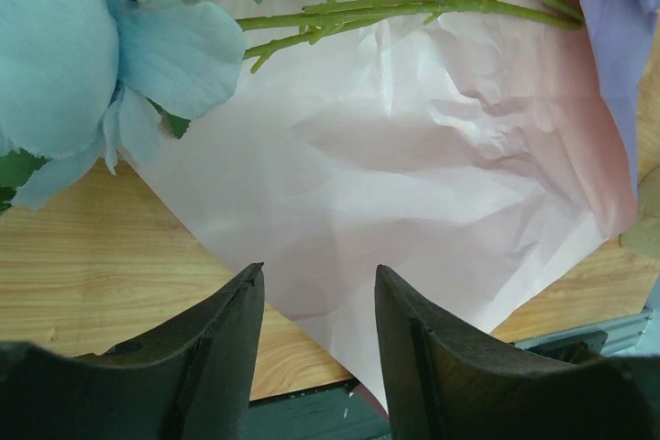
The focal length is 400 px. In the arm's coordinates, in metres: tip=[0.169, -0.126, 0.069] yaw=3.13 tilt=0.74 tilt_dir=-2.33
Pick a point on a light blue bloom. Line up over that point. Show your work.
Light blue bloom: pixel (48, 69)
Going straight down, the gripper lands at: (256, 223)
Error right in the image ≈ -0.072 m
Error up in the image ≈ 0.070 m
Image right, in the arm's axes = (cos(yaw), sin(yaw)) = (cos(3.13), sin(3.13)) = (-1.000, 0.012)
Image up, in the arm's axes = (-sin(yaw), cos(yaw)) = (-0.012, -1.000)
Move = error right * image right + error up * image up = -0.072 * (-1.000, 0.012) + 0.070 * (-0.012, -1.000) = (0.071, -0.071) m
Goal = tip + move = (0.169, -0.126) + (0.071, -0.071) = (0.240, -0.197) m
Length of the move = sqrt(0.071^2 + (-0.071)^2) = 0.100 m
Lined up before the move (within 0.02 m)? 0.100 >= 0.02, so no
